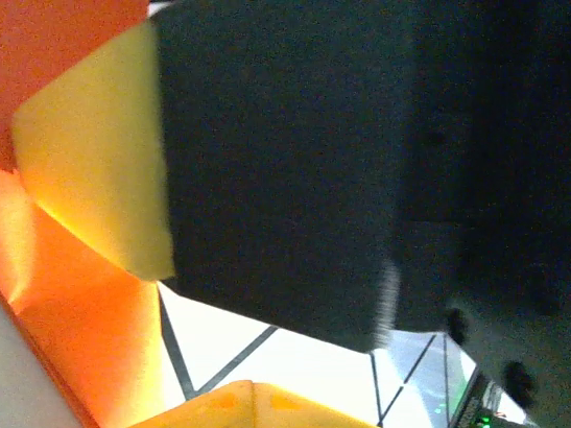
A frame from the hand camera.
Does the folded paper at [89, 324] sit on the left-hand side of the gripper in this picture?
yes

